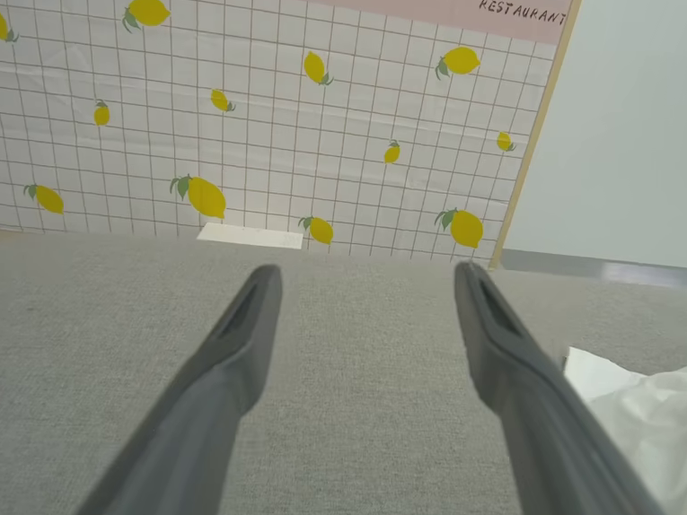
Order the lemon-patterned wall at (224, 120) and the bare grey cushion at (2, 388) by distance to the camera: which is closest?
bare grey cushion
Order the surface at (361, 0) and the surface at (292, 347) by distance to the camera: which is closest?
surface at (292, 347)
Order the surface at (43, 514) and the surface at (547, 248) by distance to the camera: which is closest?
surface at (43, 514)
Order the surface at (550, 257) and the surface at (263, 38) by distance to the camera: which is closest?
surface at (263, 38)
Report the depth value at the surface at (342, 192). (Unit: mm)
967
